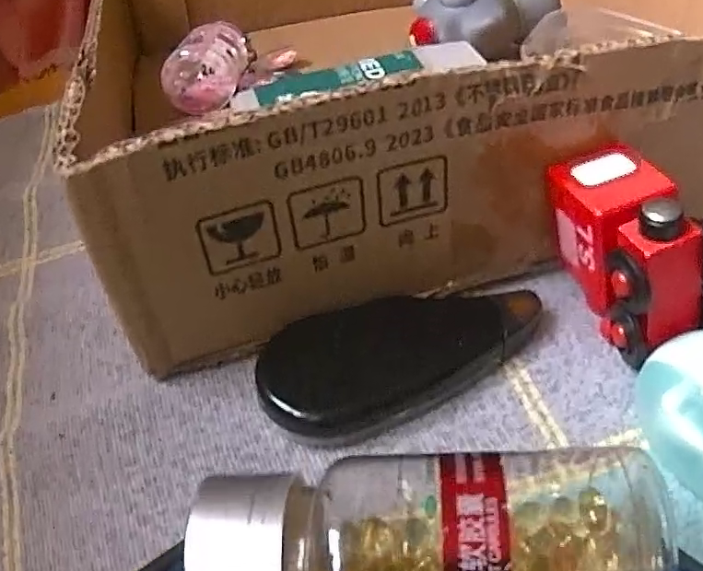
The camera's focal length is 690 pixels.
Pick the farther one: point column 461, row 341 or point column 58, row 65.
[1] point column 58, row 65 [2] point column 461, row 341
1
Compute the depth of point column 568, row 523 in camera coordinates.
[1] 10.7cm [2] 6.0cm
1
does point column 43, row 380 sit closer to the lens than point column 9, row 543 does
[1] No [2] Yes
1
Need depth of point column 397, row 24 from the camera.
[1] 15.0cm [2] 23.7cm [3] 37.4cm [4] 59.0cm
3
Given 33cm, is point column 14, row 403 nearer the camera than that?
[1] Yes [2] No
1
Between point column 14, row 403 and point column 397, row 24, what's the distance?
[1] 28.6cm [2] 13.8cm [3] 6.7cm [4] 3.2cm
1
